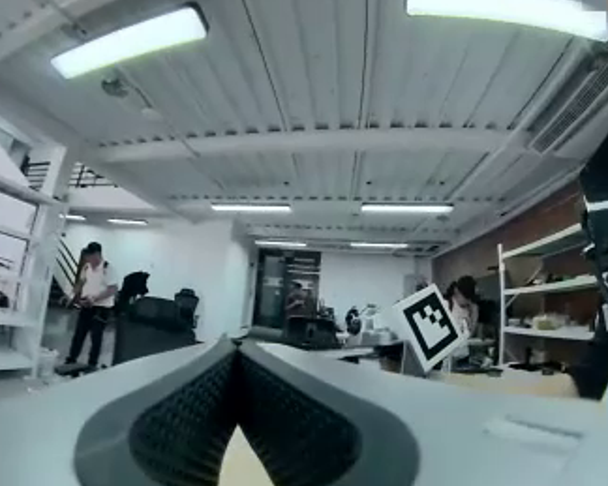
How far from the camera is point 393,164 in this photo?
345.0 centimetres

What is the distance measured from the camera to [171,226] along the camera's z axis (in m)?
5.342

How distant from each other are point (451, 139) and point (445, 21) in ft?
4.262

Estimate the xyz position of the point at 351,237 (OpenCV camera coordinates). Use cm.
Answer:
(93.5, -10.2, 567.3)

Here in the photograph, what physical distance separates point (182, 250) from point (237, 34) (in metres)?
4.430

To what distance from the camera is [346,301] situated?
5750mm

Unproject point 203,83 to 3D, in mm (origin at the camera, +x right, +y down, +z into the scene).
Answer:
(-797, -1342, 2036)

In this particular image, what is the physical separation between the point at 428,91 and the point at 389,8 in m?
0.888

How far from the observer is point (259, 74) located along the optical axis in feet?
6.439

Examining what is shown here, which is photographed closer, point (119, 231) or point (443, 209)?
point (443, 209)

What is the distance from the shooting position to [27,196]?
1987mm

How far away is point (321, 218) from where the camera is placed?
5356 millimetres

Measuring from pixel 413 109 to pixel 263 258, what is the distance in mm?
4506

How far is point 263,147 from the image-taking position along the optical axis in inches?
110.50

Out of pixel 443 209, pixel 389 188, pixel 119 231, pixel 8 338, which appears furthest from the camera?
pixel 119 231

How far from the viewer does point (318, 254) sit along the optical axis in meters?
6.011

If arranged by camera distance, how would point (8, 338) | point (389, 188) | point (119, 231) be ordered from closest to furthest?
point (8, 338) < point (389, 188) < point (119, 231)

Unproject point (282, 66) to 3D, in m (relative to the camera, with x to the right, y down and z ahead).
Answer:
(-0.111, -1.315, 1.889)

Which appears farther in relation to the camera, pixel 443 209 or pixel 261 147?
pixel 443 209

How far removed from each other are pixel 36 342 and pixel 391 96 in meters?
4.126

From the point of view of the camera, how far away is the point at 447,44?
1.619m

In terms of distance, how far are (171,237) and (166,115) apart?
10.870 feet

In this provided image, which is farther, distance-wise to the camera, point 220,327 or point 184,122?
point 220,327
